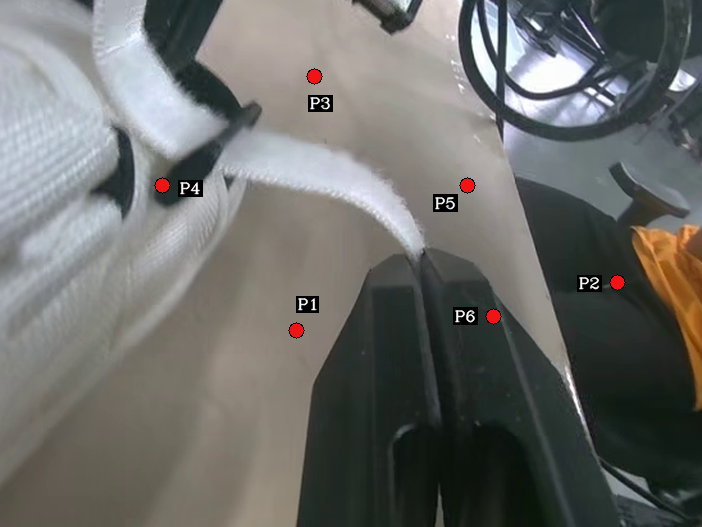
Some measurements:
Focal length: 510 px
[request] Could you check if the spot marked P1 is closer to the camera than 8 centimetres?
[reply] nope
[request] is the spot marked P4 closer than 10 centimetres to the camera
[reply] yep
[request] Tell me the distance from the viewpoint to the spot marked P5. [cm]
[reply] The spot marked P5 lies at roughly 26.6 centimetres from the camera.
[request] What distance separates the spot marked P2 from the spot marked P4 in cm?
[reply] The spot marked P4 lies at a distance from the spot marked P2 of about 103.1 centimetres.
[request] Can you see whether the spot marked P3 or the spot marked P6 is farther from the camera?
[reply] Of the spot marked P3 and the spot marked P6, the more distant from the viewpoint is the spot marked P3.
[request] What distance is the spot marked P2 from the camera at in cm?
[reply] From the lens, the spot marked P2 is about 95.5 centimetres away.
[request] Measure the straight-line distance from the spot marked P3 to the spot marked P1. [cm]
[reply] Between the spot marked P3 and the spot marked P1, the distance is 15.5 centimetres.
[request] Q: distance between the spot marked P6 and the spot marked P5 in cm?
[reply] A straight line from the spot marked P6 to the spot marked P5 would be 20.6 centimetres long.
